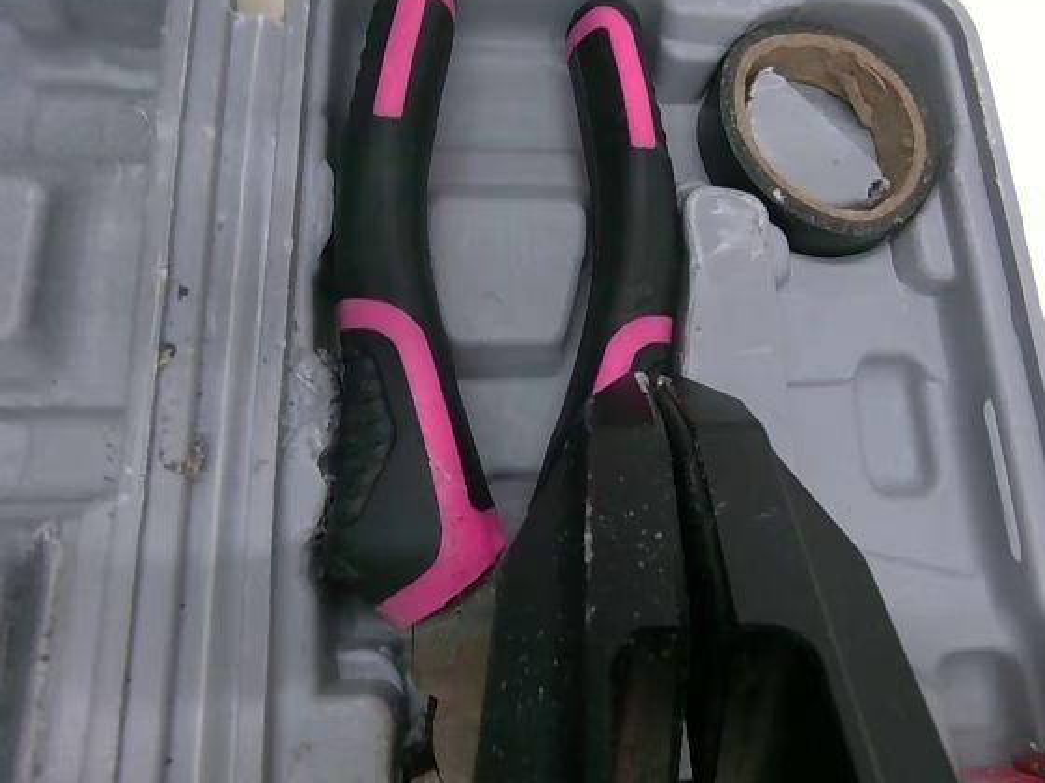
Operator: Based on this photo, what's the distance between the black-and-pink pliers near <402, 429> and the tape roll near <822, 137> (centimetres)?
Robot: 8.8
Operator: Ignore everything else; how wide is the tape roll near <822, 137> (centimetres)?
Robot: 4.2
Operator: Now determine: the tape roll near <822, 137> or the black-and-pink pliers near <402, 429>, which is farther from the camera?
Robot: tape roll
